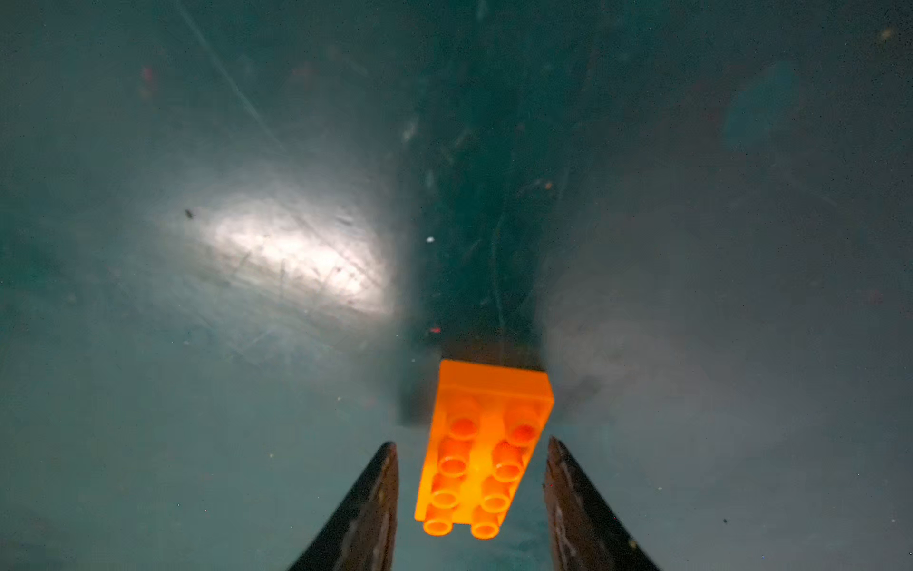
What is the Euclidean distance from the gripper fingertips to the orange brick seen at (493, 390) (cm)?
~3.0 centimetres.

